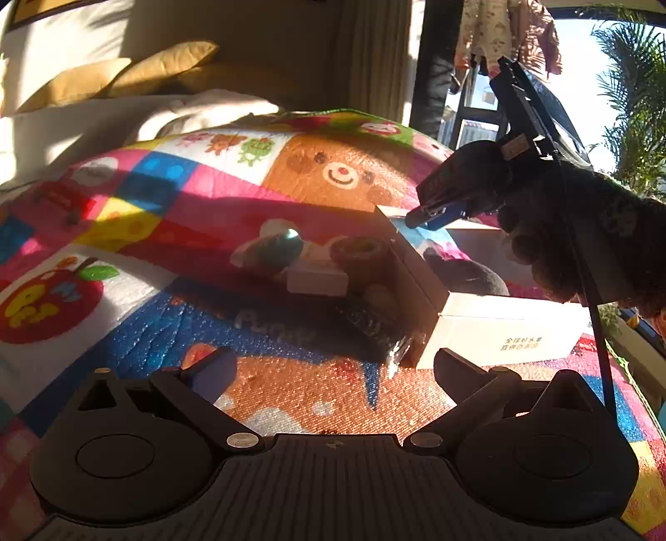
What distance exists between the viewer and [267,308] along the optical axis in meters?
0.257

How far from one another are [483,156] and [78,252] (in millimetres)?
405

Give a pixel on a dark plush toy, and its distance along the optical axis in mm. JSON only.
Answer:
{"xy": [466, 275], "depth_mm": 228}

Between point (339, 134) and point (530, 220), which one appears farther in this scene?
point (339, 134)

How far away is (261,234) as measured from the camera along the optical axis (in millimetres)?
376

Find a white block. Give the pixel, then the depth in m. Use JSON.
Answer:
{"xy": [316, 283], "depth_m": 0.248}

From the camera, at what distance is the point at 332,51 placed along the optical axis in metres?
0.992

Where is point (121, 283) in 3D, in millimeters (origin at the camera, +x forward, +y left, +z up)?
(232, 190, -8)

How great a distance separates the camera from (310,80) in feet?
3.324

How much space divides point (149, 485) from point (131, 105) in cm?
110.1

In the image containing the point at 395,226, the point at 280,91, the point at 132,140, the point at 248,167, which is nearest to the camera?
the point at 395,226

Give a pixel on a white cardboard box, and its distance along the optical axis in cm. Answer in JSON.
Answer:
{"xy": [500, 329], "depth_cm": 21.4}

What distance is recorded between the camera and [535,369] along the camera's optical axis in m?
0.240

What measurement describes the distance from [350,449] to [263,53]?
50.19 inches

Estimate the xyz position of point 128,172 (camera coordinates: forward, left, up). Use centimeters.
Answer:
(36.2, 29.7, 14.8)

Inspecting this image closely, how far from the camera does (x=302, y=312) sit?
26.0 cm

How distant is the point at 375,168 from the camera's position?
0.454 metres

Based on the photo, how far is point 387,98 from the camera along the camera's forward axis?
2.616ft

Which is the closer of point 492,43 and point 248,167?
point 248,167

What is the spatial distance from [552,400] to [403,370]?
0.156 m

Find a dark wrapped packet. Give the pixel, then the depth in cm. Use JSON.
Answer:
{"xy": [375, 325], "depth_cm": 22.8}

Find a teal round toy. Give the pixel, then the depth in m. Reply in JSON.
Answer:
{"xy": [279, 250], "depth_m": 0.257}
